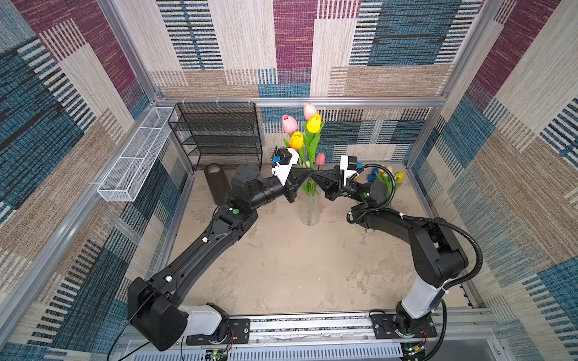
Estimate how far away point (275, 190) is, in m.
0.589
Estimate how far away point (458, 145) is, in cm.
92.3
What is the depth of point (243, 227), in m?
0.543
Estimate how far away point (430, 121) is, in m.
1.059
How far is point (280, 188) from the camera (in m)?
0.595
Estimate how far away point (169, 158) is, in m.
1.075
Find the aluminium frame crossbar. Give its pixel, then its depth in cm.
(436, 101), 99.2 cm
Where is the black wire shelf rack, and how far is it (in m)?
(226, 135), 1.130 m
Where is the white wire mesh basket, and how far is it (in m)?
(122, 181), 0.714 m
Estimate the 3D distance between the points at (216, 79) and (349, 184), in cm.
66.4
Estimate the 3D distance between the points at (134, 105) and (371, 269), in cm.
108.1
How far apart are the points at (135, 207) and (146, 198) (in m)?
0.068
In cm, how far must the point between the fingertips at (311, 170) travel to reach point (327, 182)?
8.4
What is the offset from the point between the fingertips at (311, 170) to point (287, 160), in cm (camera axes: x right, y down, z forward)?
-6.7, -1.6, -10.4
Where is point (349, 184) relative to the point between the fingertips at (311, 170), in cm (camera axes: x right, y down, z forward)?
12.0, 3.9, 4.9
